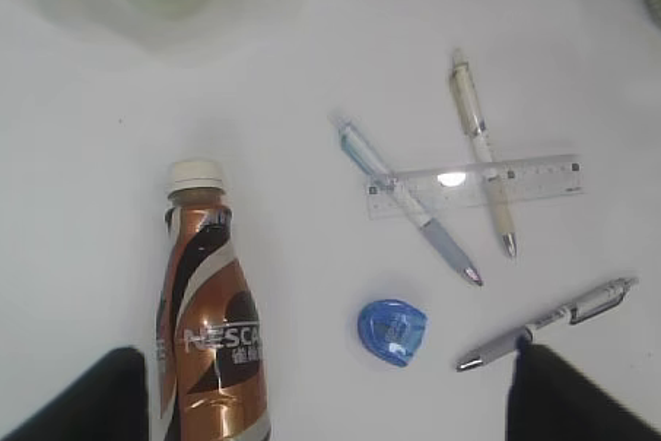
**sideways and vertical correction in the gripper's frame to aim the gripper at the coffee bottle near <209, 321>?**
left 60 mm, down 119 mm

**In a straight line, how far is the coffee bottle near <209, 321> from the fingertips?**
265 mm

